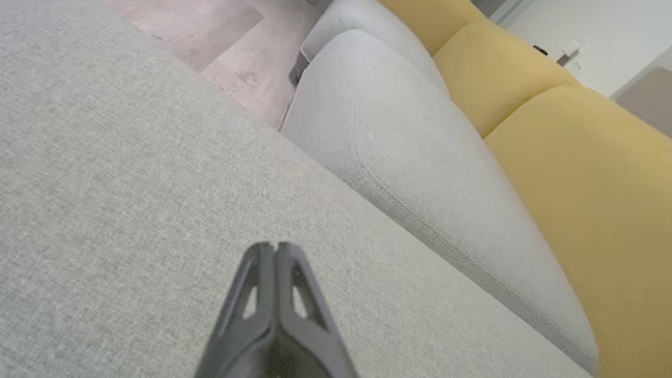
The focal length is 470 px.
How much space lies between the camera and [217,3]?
187.9cm

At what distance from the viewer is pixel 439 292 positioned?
0.374m

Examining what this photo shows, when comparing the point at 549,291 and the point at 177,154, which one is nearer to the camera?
the point at 177,154

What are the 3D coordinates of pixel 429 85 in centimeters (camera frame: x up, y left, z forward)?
(29.3, -26.0, 141.4)

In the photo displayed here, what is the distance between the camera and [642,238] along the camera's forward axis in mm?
952

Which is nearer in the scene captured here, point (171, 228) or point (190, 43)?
point (171, 228)

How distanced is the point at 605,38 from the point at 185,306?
2356 mm

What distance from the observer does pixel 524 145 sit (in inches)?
58.79

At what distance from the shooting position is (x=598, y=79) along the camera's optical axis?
198.1cm

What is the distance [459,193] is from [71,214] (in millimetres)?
643

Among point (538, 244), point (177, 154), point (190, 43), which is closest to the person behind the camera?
point (177, 154)

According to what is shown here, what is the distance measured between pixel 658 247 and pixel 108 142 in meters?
0.983

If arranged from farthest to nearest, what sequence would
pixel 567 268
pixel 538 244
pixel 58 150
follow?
pixel 567 268, pixel 538 244, pixel 58 150

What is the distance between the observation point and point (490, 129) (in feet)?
5.746

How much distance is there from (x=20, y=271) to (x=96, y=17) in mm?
248

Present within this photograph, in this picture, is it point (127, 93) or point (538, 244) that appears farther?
point (538, 244)

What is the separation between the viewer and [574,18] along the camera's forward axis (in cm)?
245.3

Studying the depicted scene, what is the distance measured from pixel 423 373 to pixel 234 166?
0.165 meters

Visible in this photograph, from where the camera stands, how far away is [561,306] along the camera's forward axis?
76.6 cm

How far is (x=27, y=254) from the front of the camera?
0.488 ft

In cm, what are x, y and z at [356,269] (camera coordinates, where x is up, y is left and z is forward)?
(-5.1, -1.2, 30.3)

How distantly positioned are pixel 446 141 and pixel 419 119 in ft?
0.215

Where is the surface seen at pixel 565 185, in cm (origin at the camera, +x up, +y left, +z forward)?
(0.7, -55.0, 122.6)
